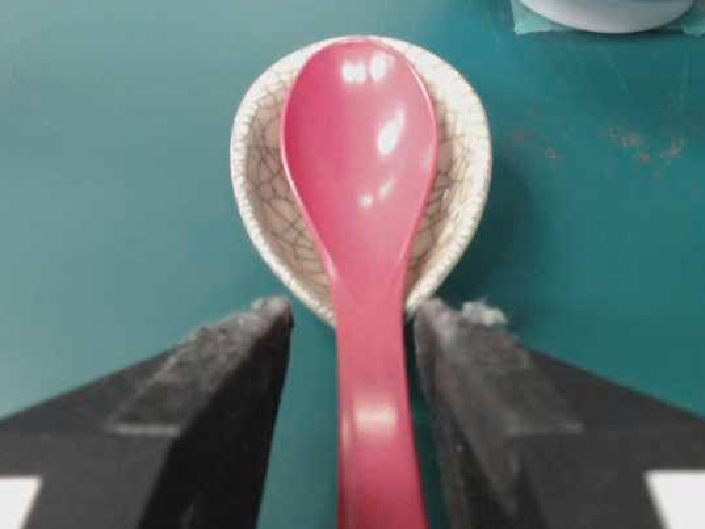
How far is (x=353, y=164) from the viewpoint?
0.21 meters

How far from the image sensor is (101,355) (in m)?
0.20

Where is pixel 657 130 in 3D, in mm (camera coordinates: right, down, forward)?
(90, -40, 252)

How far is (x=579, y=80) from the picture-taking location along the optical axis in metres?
0.27

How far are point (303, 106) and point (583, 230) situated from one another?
0.08 metres

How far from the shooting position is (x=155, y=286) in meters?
0.22

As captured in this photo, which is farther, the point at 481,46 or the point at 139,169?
the point at 481,46

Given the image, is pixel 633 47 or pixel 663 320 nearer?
pixel 663 320

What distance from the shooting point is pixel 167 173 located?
0.24 metres

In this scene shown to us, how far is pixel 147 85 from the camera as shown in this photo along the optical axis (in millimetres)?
262

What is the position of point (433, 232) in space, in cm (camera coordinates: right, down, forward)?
(1.9, -0.8, 20.3)

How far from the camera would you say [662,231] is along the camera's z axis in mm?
229

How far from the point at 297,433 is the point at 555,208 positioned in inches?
3.79

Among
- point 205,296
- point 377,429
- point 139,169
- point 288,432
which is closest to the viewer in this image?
point 377,429

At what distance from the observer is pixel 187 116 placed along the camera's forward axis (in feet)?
0.83

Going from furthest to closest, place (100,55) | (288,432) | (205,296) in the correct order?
(100,55) → (205,296) → (288,432)

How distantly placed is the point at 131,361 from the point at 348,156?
0.07 metres

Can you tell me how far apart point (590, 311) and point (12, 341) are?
14.1 cm

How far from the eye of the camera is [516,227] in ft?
0.75

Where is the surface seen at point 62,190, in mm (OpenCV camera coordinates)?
(-79, -20, 236)

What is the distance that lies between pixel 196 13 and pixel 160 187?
7.7cm

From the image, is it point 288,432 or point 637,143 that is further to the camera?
point 637,143

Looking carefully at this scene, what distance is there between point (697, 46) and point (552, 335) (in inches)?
5.06
